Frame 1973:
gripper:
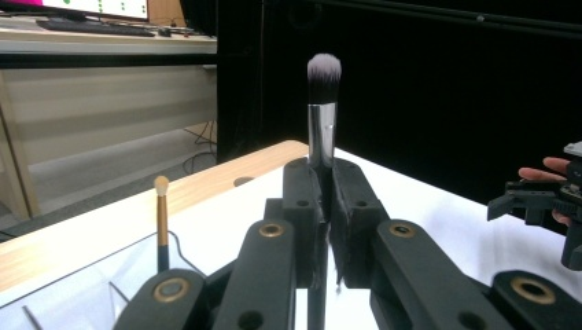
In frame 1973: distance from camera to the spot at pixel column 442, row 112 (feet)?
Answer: Around 3.7 feet.
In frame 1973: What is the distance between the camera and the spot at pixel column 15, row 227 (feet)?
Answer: Around 4.0 feet.
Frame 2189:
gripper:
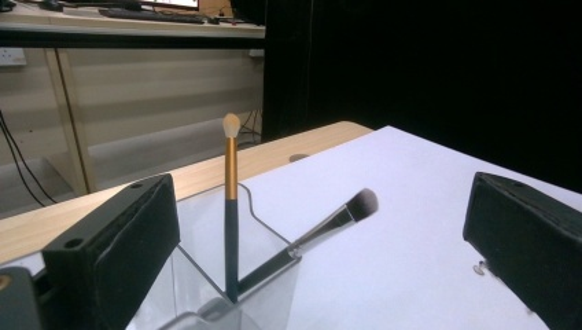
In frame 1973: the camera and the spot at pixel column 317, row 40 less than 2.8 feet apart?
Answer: No.
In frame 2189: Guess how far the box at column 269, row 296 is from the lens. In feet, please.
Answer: Around 0.5 feet.
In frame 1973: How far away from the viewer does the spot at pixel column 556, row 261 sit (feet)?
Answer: Around 1.4 feet.
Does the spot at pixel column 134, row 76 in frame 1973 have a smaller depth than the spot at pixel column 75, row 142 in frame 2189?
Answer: No.
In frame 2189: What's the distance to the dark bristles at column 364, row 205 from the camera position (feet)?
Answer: Around 0.4 feet.
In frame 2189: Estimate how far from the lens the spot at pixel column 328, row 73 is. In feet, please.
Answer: Around 4.9 feet.
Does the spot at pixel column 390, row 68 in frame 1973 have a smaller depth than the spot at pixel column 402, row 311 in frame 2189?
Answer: No.
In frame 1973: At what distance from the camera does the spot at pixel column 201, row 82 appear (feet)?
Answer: Around 5.7 feet.
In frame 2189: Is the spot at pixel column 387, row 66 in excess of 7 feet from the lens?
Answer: No.
